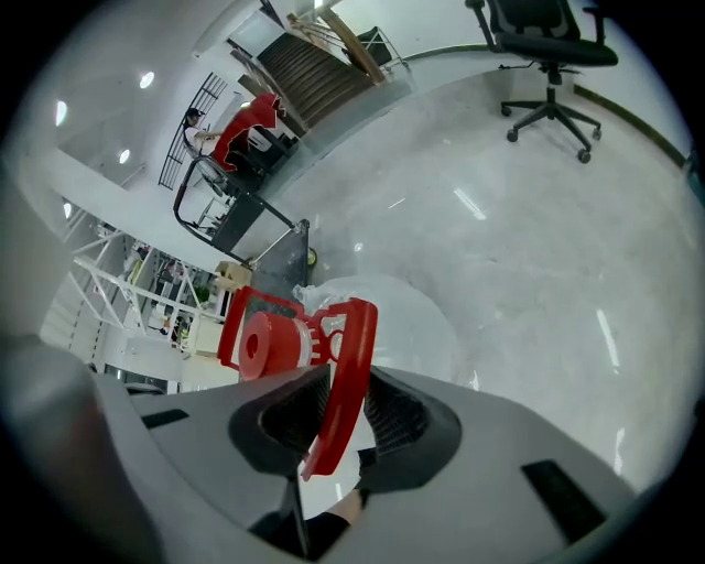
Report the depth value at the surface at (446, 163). Roughly 68.5 cm
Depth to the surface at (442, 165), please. Roughly 69.7 cm
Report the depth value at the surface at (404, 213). Roughly 74.8 cm
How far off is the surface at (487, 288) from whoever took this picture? Roughly 45.6 cm
